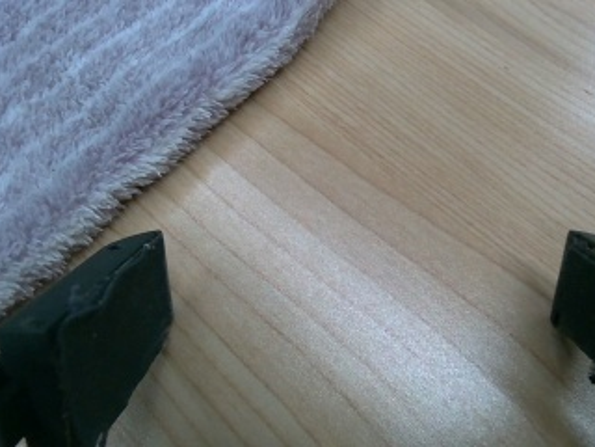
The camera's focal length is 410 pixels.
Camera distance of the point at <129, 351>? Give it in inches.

about 2.8 inches

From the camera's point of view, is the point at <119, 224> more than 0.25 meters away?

no

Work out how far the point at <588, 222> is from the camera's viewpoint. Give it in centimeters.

about 10.4 centimeters

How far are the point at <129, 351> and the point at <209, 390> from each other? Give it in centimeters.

about 2.7 centimeters

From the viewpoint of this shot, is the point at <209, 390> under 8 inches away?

yes

